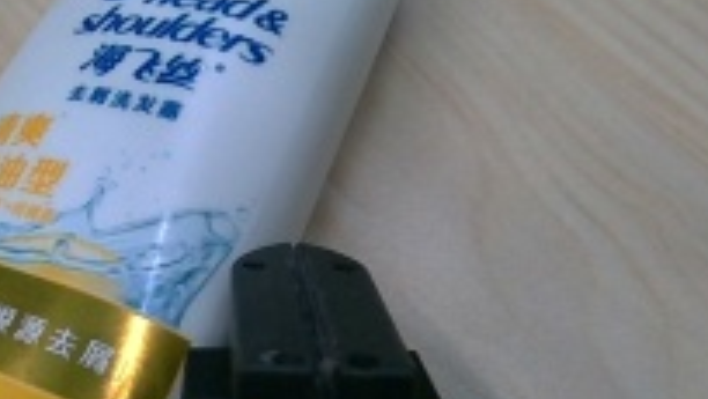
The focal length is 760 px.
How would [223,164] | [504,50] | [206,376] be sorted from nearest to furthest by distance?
1. [206,376]
2. [223,164]
3. [504,50]

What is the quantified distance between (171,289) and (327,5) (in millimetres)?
53

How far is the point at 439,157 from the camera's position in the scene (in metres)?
0.147

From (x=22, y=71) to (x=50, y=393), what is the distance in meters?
0.054

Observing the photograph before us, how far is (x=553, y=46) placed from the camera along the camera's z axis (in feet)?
0.528

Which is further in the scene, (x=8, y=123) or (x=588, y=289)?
(x=588, y=289)

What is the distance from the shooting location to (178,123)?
0.104 m

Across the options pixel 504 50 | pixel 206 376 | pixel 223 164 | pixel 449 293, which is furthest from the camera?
pixel 504 50

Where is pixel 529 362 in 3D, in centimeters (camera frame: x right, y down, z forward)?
(2.8, 2.7, 12.9)

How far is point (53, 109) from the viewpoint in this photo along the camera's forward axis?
0.349 feet

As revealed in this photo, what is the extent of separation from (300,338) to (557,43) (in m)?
0.106

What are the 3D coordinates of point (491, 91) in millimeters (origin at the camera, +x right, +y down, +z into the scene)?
(25, -21, 155)

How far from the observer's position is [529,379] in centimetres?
12.8

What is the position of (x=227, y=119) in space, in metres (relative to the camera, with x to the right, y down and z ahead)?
(-0.018, -0.011, 0.106)

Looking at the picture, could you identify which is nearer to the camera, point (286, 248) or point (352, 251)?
point (286, 248)

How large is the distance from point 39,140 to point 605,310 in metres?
0.096

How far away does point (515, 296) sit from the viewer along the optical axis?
0.135 metres

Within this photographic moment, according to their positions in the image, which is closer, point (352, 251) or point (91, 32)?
point (91, 32)

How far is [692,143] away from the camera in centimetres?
15.2

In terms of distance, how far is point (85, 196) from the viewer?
0.099 meters

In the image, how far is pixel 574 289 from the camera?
13.6cm

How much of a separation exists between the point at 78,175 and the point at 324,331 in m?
0.045

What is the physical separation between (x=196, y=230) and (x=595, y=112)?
8.8 cm
